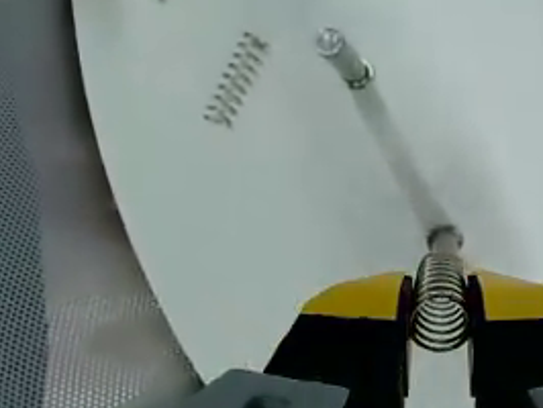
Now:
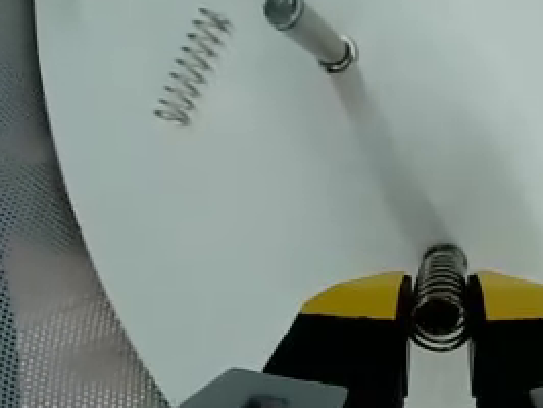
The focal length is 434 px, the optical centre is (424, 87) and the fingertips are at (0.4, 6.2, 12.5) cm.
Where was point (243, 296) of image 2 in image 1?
[275, 278]
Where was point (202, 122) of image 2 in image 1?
[244, 128]
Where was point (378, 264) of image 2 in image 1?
[383, 265]
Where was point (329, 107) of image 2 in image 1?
[351, 120]
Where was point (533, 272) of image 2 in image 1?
[532, 273]
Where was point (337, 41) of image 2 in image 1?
[359, 62]
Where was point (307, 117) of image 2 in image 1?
[332, 129]
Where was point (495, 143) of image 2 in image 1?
[496, 158]
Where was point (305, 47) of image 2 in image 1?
[336, 69]
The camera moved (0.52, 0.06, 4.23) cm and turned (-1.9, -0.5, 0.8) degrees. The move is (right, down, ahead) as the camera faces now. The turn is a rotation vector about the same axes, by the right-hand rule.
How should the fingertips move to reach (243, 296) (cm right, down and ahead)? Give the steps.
In image 1: (275, 278)
Lens distortion: too large to triangulate
Estimated depth ≈ 15.7 cm
Right of the camera ≈ -7.7 cm
Down from the camera ≈ 8.9 cm
From the fingertips = (right, down, depth) − fingertips = (-7.7, 8.9, 15.7) − (0.4, 6.2, 12.5) = (-8.1, 2.7, 3.2) cm
Between the fingers? no
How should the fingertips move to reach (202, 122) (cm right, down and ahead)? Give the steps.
In image 1: (244, 128)
Lens distortion: too large to triangulate
Estimated depth ≈ 17.2 cm
Right of the camera ≈ -9.7 cm
Down from the camera ≈ 1.5 cm
From the fingertips = (right, down, depth) − fingertips = (-9.7, 1.5, 17.2) − (0.4, 6.2, 12.5) = (-10.1, -4.7, 4.7) cm
Between the fingers? no
